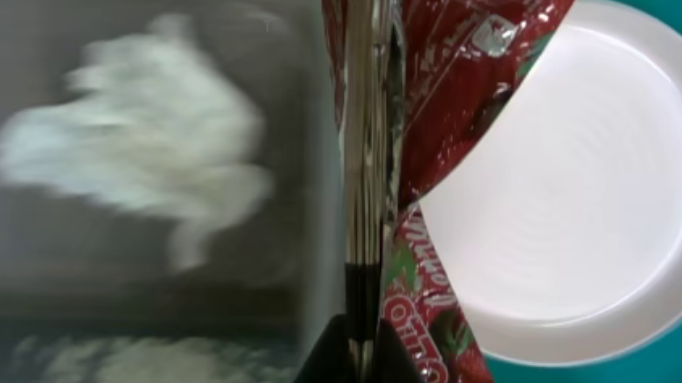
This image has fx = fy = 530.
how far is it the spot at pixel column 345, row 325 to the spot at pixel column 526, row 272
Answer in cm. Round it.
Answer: About 22 cm
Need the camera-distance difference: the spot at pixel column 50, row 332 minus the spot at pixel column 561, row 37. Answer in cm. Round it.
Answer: About 5 cm
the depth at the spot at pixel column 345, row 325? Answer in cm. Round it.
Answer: About 9 cm
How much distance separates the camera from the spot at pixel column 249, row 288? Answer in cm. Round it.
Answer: About 29 cm
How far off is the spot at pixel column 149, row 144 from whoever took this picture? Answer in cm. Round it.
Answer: About 28 cm
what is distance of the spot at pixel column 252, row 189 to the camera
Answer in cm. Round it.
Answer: About 28 cm
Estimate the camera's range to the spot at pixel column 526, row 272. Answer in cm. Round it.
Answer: About 28 cm
